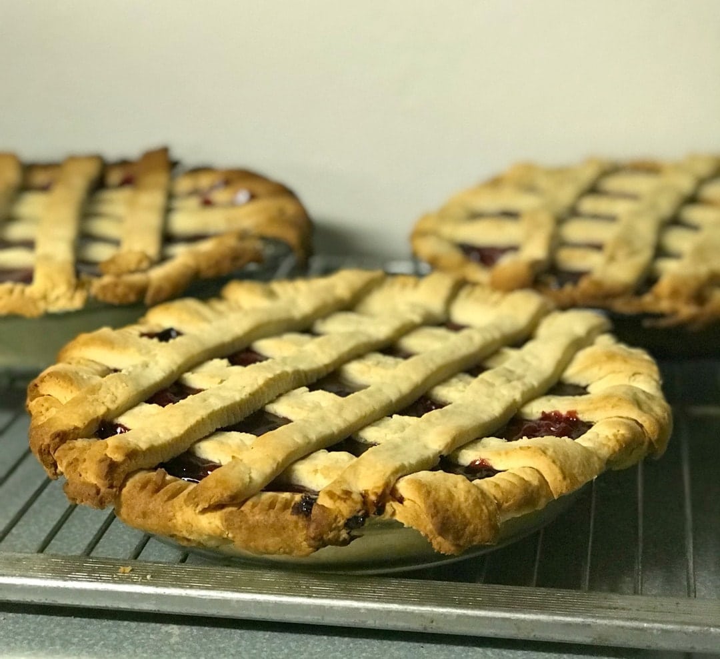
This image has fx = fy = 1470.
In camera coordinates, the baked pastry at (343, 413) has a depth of 590 mm.
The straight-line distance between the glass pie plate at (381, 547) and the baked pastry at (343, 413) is 66 mm.
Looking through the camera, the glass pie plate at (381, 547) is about 547 mm away.
